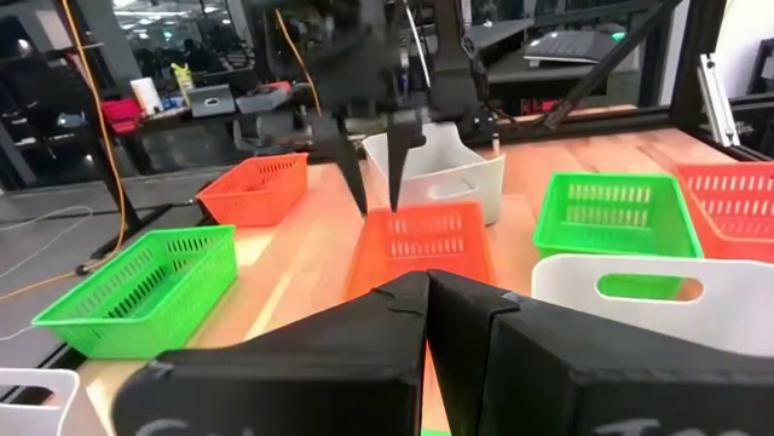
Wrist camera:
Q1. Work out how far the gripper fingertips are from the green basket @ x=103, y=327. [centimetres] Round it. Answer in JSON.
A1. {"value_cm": 34}

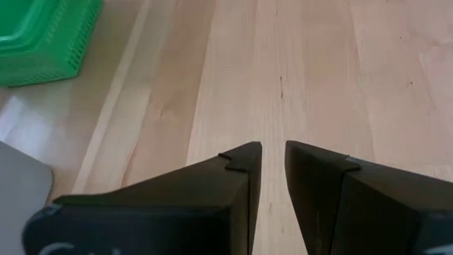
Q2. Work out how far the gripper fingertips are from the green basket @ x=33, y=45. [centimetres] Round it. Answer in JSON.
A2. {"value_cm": 25}

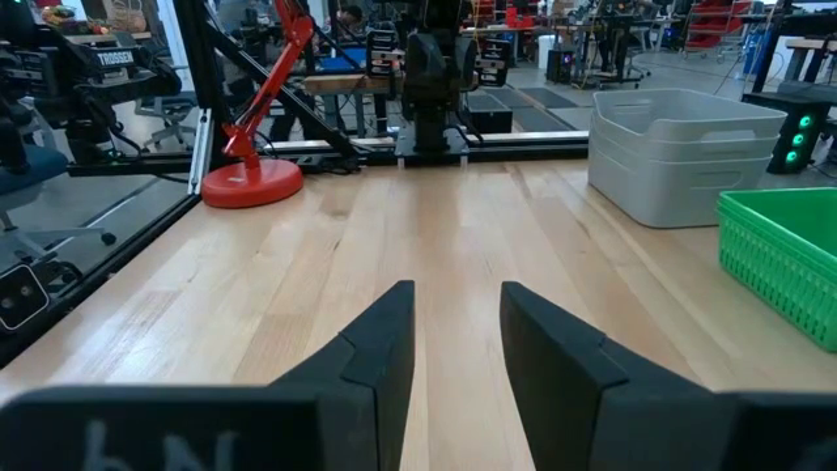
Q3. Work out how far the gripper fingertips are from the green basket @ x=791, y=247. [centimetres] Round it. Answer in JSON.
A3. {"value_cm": 36}

